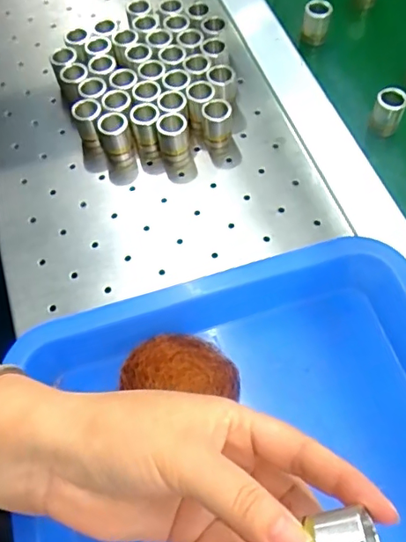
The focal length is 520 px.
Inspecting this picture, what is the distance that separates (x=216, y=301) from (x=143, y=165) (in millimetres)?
157

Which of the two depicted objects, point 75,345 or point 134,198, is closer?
point 75,345

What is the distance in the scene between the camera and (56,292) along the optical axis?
36.4 centimetres

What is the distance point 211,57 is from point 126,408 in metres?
0.310

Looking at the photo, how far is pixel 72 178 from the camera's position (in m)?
0.409

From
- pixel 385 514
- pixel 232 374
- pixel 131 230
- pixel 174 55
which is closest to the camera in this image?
pixel 385 514

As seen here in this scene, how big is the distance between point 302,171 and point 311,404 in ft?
0.589

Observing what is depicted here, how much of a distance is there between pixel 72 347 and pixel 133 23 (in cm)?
28.6

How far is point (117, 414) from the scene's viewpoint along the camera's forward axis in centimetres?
20.8

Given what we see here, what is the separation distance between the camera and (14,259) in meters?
0.381

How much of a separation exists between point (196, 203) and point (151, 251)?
0.170 ft

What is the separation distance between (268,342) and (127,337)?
0.090 metres

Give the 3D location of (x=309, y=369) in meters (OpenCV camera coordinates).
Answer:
(0.067, 0.062, 0.321)

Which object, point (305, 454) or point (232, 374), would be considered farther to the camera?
point (232, 374)

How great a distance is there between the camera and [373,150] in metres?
0.422

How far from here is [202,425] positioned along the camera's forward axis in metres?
0.210

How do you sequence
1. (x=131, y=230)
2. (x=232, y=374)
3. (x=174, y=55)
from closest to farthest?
(x=232, y=374) → (x=131, y=230) → (x=174, y=55)

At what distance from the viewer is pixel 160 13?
0.445m

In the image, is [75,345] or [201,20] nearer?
[75,345]

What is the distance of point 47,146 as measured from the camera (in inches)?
16.69

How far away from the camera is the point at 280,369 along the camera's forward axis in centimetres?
32.2

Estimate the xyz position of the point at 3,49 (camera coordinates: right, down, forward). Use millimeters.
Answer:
(-181, -201, 478)

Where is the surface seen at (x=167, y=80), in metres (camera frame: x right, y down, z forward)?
(-0.028, -0.148, 0.408)
